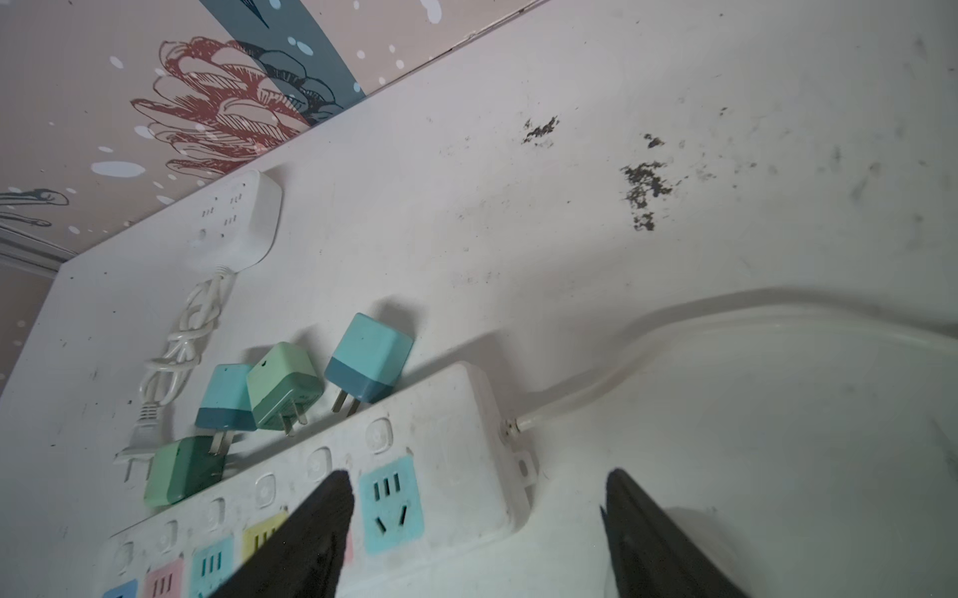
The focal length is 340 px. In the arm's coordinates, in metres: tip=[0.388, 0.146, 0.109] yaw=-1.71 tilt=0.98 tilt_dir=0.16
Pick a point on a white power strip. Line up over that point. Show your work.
White power strip: pixel (440, 478)
Going straight down, the gripper lands at: (549, 476)
Gap right in the picture ≈ -0.046 m
Gap up in the picture ≈ 0.000 m
Picture right, in the arm's axes = (cos(yaw), sin(yaw)) = (cos(-1.71), sin(-1.71)) = (-0.139, -0.990)
Picture up, in the arm's axes = (-sin(yaw), cos(yaw)) = (0.990, -0.139)
Move = gap right * picture right + gap up * picture up = -0.046 * (-0.139, -0.990) + 0.000 * (0.990, -0.139) = (0.006, 0.046) m
Target = tip + move = (0.388, 0.146) + (0.006, 0.046) = (0.394, 0.192) m
Length of the move = sqrt(0.006^2 + 0.046^2) = 0.046 m
Lined up before moving (within 0.02 m)? 0.046 >= 0.02, so no
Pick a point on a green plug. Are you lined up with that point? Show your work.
Green plug: pixel (284, 384)
Going straight down, the gripper lands at: (549, 476)
Gap right in the picture ≈ -0.170 m
Gap up in the picture ≈ 0.052 m
Picture right, in the arm's axes = (cos(yaw), sin(yaw)) = (cos(-1.71), sin(-1.71)) = (-0.139, -0.990)
Picture up, in the arm's axes = (-sin(yaw), cos(yaw)) = (0.990, -0.139)
Move = gap right * picture right + gap up * picture up = -0.170 * (-0.139, -0.990) + 0.052 * (0.990, -0.139) = (0.075, 0.161) m
Target = tip + move = (0.388, 0.146) + (0.075, 0.161) = (0.463, 0.307) m
Length of the move = sqrt(0.075^2 + 0.161^2) = 0.178 m
Lined up (within 0.02 m)? 0.178 >= 0.02, so no
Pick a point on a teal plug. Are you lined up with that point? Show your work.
Teal plug: pixel (224, 414)
Going straight down, the gripper lands at: (549, 476)
Gap right in the picture ≈ -0.224 m
Gap up in the picture ≈ 0.037 m
Picture right, in the arm's axes = (cos(yaw), sin(yaw)) = (cos(-1.71), sin(-1.71)) = (-0.139, -0.990)
Picture up, in the arm's axes = (-sin(yaw), cos(yaw)) = (0.990, -0.139)
Move = gap right * picture right + gap up * picture up = -0.224 * (-0.139, -0.990) + 0.037 * (0.990, -0.139) = (0.068, 0.217) m
Target = tip + move = (0.388, 0.146) + (0.068, 0.217) = (0.456, 0.363) m
Length of the move = sqrt(0.068^2 + 0.217^2) = 0.227 m
Lined up (within 0.02 m)? 0.227 >= 0.02, so no
